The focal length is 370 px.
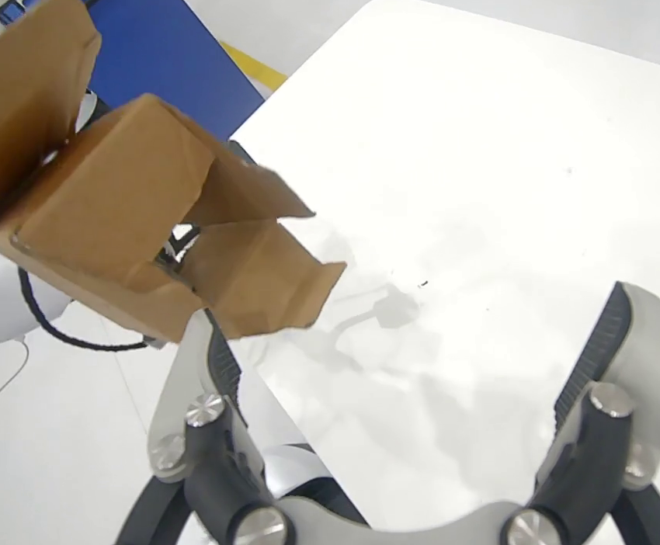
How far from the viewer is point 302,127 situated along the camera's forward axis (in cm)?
61.8

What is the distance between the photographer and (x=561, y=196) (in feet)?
1.230

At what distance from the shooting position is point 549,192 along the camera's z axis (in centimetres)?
38.3

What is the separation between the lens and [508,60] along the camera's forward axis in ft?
1.599

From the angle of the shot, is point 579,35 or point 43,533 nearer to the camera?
point 579,35

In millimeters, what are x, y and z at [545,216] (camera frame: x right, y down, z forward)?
(240, -63, 374)

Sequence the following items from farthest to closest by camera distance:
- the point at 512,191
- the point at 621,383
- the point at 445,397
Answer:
the point at 512,191, the point at 445,397, the point at 621,383

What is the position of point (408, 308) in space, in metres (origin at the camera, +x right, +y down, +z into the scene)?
(0.094, 0.039, 0.406)

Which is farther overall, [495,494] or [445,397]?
[445,397]

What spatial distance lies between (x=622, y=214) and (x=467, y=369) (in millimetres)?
226

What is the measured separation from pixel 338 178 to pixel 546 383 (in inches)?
14.64

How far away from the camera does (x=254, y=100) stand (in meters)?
1.557

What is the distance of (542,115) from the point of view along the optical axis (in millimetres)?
428

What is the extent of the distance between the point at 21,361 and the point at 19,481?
56.9cm

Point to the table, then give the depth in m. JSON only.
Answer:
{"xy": [544, 167], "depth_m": 0.398}

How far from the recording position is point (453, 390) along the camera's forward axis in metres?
0.347

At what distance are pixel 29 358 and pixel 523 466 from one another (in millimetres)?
2239

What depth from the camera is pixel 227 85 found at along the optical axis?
1.462 meters

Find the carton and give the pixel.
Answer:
(104, 220)
